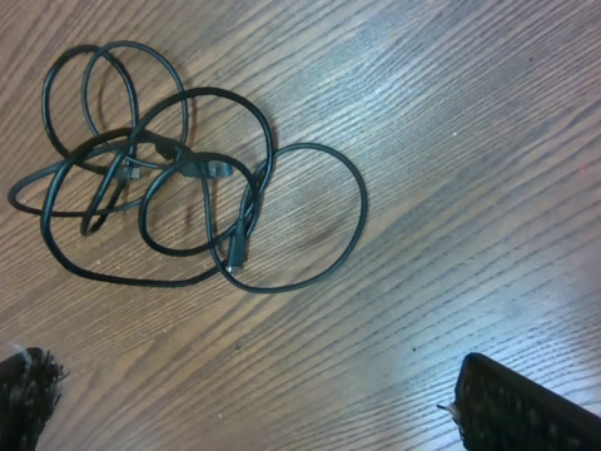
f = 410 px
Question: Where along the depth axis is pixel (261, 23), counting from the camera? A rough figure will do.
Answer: 27 cm

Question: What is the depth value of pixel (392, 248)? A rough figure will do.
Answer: 28 cm

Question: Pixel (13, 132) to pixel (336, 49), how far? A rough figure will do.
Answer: 28 cm

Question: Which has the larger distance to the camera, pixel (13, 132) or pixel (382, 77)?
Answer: pixel (13, 132)

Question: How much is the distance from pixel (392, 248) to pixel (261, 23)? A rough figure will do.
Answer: 18 cm

